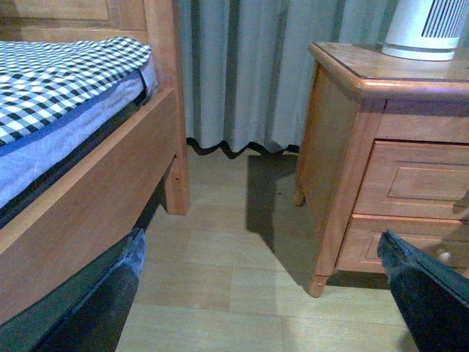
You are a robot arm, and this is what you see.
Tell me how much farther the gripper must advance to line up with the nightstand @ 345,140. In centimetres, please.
Approx. 36.4 centimetres.
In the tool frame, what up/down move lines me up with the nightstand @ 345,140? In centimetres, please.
11.1 centimetres down.
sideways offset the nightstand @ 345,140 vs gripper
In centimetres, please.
17.2 centimetres to the right.
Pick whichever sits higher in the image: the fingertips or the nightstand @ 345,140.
The nightstand @ 345,140.
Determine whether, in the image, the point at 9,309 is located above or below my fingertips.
Below.
